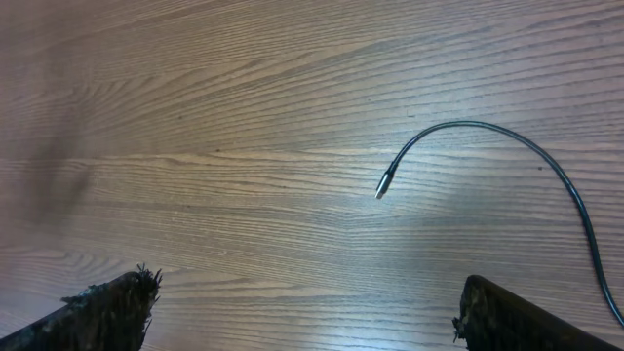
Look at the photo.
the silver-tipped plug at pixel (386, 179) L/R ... right
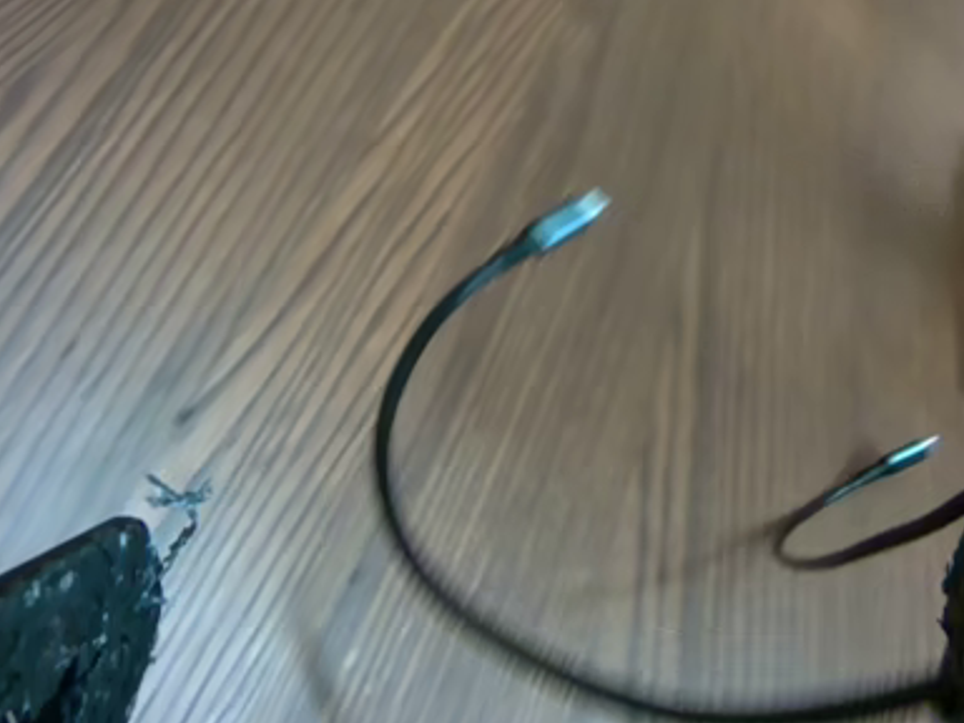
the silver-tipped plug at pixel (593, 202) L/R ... right
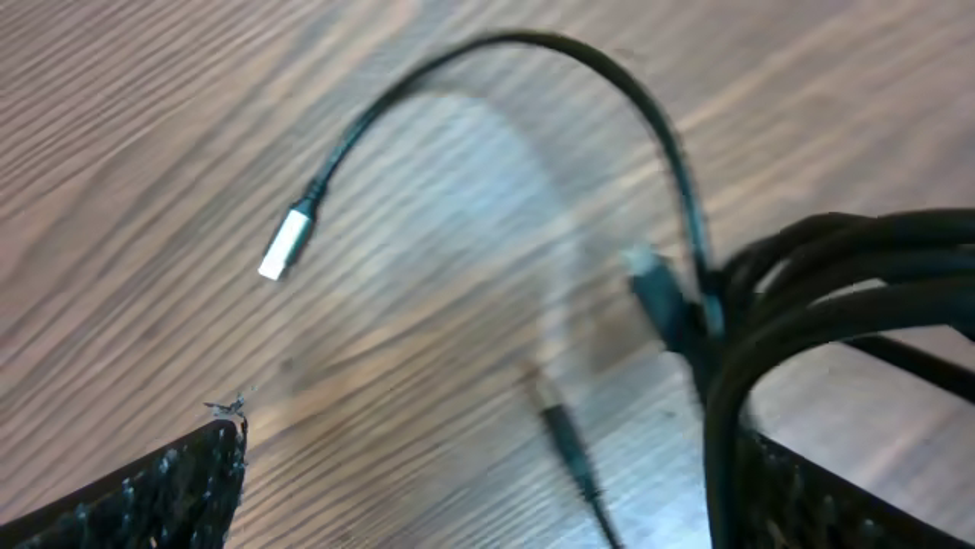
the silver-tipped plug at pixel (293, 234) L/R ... left
